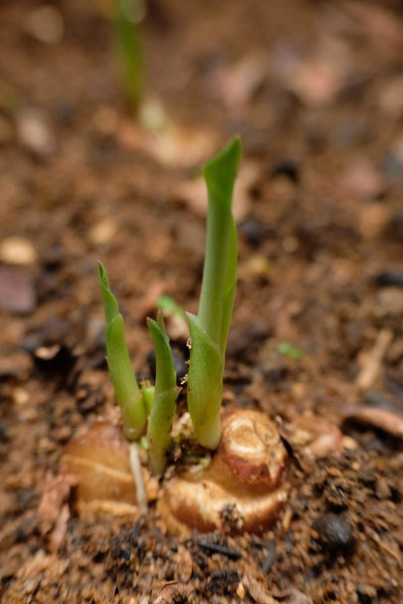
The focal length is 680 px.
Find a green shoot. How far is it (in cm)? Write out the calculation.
Location: (213, 299)
Edge pixels: (203, 444), (235, 138)
Apparent size = √((235 − 203)² + (444 − 138)²) = 308 px
Physical size ≈ 7.3 cm
Depth = focal length × physical size / apparent size = 680 × 7.3 / 308 = 16.1 cm
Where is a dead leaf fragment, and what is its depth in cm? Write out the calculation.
Location: (55, 508)
Edge pixels: (51, 550), (58, 476)
Apparent size = √((58 − 51)² + (550 − 476)²) = 74 px
Physical size ≈ 2.0 cm
Depth = focal length × physical size / apparent size = 680 × 2.0 / 74 = 18.4 cm
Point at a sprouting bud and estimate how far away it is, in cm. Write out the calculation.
Location: (231, 480)
Edge pixels: (175, 532), (278, 436)
Apparent size = √((278 − 175)² + (532 − 436)²) = 141 px
Physical size ≈ 3.6 cm
Depth = focal length × physical size / apparent size = 680 × 3.6 / 141 = 17.4 cm
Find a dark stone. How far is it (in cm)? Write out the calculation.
Location: (335, 532)
Edge pixels: (318, 517), (351, 549)
Apparent size = √((351 − 318)² + (549 − 517)²) = 46 px
Physical size ≈ 1.2 cm
Depth = focal length × physical size / apparent size = 680 × 1.2 / 46 = 17.7 cm
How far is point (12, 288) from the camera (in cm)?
23.8
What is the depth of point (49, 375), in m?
0.212
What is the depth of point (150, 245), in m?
0.261
